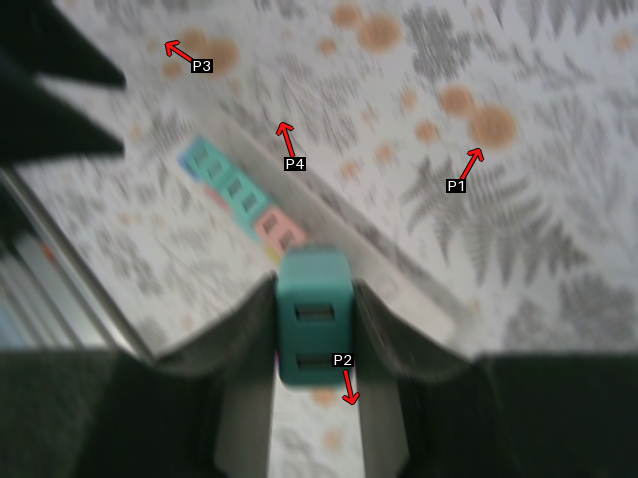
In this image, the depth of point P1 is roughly thirty-five centimetres.
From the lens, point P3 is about forty-four centimetres away.
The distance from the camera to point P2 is thirty-three centimetres.
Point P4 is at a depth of thirty-nine centimetres.
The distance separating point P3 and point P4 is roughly eighteen centimetres.
